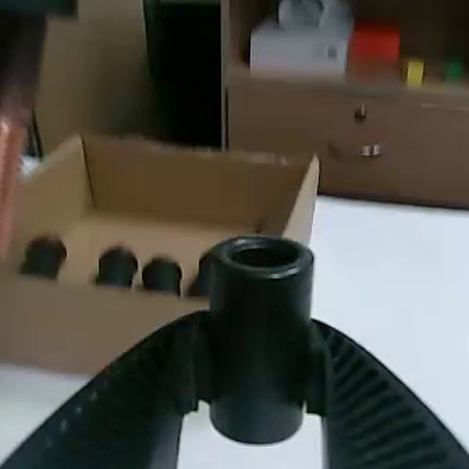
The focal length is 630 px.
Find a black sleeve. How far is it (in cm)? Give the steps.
Position in the image: (259, 326)
Endpoints: (257, 444), (264, 236)
Size in the image = sqrt((264 - 257)^2 + (444 - 236)^2) = 208 px
Real size ≈ 4.3 cm
Depth = focal length * real size / size in the image = 630 * 4.3 / 208 = 13.0 cm
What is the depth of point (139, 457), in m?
0.091
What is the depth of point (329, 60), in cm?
123.2
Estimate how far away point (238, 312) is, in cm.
11.9
